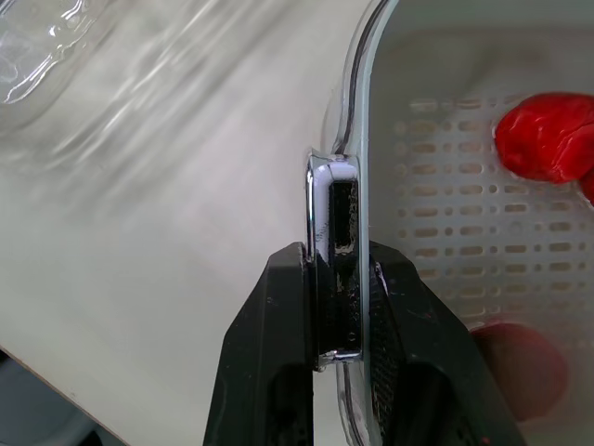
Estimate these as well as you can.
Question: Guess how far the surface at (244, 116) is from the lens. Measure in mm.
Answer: Roughly 156mm from the viewpoint.

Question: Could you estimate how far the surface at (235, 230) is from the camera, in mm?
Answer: The camera is 159mm from the surface at (235, 230).

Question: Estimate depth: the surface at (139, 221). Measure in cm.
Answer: It's 15.6cm away.

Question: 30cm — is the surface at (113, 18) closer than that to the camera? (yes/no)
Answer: Yes.

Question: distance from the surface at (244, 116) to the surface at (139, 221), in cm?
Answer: About 6.4cm, straight-line.

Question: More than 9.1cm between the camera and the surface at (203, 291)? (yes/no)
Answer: Yes.

